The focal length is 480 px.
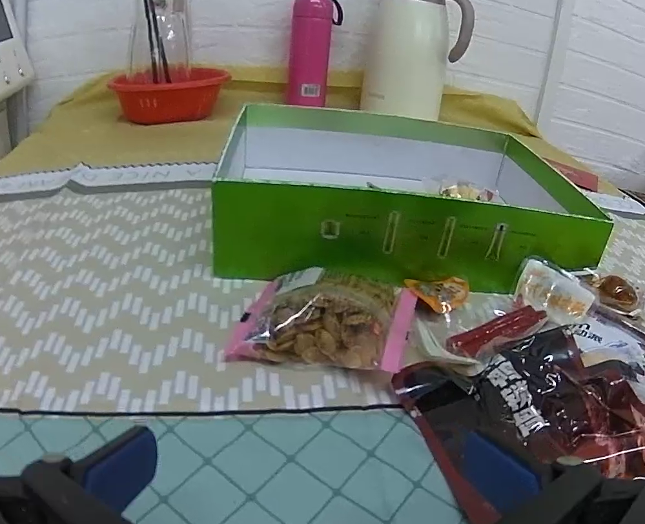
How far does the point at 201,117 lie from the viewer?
2.176 ft

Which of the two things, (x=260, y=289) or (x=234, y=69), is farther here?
(x=234, y=69)

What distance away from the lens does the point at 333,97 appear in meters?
0.794

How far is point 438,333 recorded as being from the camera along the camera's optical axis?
270mm

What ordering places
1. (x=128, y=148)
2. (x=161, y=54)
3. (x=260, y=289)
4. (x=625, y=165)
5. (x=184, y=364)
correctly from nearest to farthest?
(x=184, y=364) → (x=260, y=289) → (x=128, y=148) → (x=161, y=54) → (x=625, y=165)

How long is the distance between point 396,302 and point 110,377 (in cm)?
16.2

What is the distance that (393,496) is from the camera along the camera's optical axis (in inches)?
7.22

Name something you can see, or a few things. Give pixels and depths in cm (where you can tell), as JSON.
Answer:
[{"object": "glass jug", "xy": [174, 34]}, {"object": "dark red bag", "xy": [572, 403], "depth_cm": 18.9}, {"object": "green box", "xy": [405, 233], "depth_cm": 29.8}, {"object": "cream thermos", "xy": [412, 48], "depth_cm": 67.5}, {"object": "pink flask", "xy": [310, 50], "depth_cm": 69.5}]

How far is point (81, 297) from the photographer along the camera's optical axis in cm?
27.9

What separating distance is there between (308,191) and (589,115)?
0.879m

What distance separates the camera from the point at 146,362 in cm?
23.8

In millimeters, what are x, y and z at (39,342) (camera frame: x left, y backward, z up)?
(162, -239, -42)

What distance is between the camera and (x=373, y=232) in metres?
0.297

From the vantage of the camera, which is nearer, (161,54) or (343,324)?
(343,324)

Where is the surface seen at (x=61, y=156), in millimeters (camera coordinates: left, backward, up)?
(309, -505, 133)

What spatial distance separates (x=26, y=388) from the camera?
20.9 cm

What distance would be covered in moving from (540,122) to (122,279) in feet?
2.847

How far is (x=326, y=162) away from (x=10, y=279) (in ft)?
1.037
